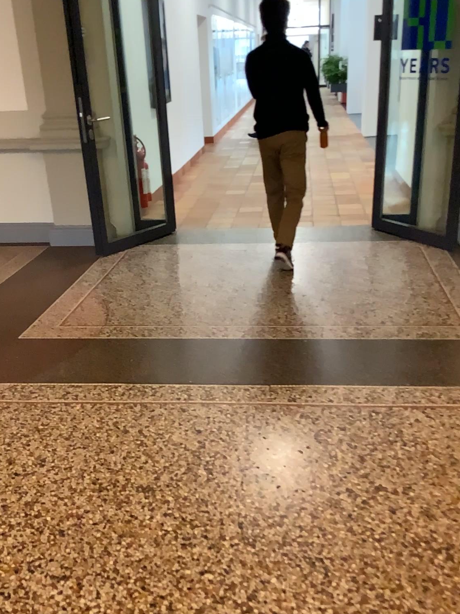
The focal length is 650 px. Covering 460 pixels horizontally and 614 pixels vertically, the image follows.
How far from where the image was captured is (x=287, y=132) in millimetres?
4581

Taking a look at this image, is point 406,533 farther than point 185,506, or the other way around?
point 185,506

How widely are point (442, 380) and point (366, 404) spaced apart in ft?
1.50

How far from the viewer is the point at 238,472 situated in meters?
2.43

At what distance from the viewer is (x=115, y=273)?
4.77 m

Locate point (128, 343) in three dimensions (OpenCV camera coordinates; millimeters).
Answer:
(-566, 205, 3583)

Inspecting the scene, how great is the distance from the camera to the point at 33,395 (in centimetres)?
307

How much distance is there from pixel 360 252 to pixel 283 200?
76cm

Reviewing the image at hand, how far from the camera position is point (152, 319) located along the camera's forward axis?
392 cm

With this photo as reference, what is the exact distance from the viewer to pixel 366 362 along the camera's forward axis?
3.27 m

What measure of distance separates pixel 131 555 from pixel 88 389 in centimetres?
119

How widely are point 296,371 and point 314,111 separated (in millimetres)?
2286

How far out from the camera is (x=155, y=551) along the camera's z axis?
6.71ft

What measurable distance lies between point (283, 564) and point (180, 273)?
9.71 ft

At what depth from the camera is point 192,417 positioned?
9.26 feet

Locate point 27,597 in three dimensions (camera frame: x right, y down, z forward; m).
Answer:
(-0.60, 0.86, 1.88)

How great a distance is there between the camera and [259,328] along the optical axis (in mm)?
3715

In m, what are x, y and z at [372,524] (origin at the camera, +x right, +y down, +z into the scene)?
(0.47, 0.72, 2.13)

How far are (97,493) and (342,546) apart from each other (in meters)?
0.89
